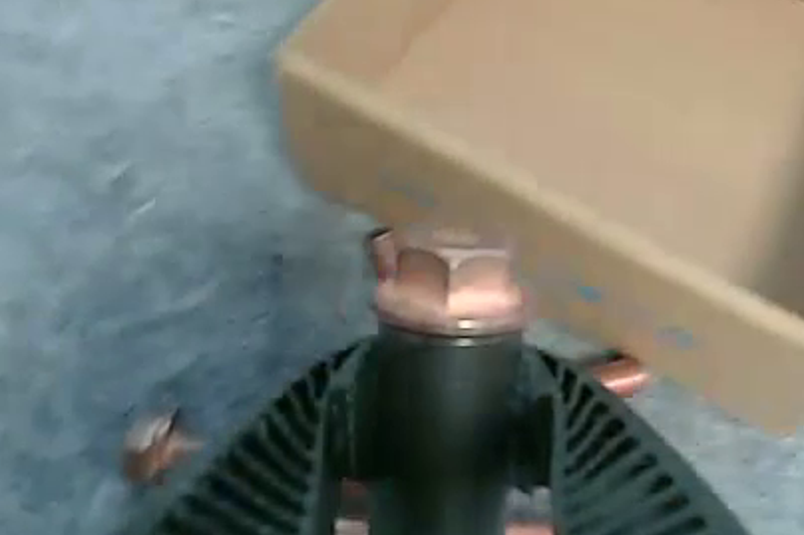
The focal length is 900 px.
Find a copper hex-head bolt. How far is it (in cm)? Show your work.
Position in the image: (444, 279)
Edges: (448, 227), (448, 335)
Span in pixels = 335 - 227 = 108 px
Real span ≈ 1.4 cm
Distance from the camera = focal length * real span / span in pixels = 900 * 1.4 / 108 = 11.7 cm
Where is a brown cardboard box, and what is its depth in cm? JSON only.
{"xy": [661, 46], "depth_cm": 29.2}
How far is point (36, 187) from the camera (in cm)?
25.1
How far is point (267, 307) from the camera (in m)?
0.24
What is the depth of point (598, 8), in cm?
29.8
